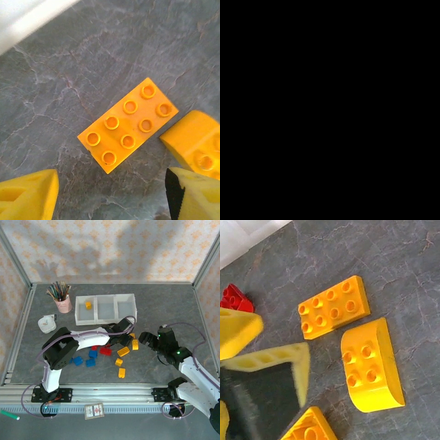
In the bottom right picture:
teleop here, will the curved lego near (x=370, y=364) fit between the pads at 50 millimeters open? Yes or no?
yes
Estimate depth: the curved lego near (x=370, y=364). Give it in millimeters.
around 194 millimeters
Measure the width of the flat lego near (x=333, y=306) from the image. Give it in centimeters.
around 3.3 centimeters
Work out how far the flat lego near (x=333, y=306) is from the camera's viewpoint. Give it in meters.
around 0.230 meters
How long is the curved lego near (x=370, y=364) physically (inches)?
around 2.4 inches
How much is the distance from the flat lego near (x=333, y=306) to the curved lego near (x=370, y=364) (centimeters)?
around 6.1 centimeters
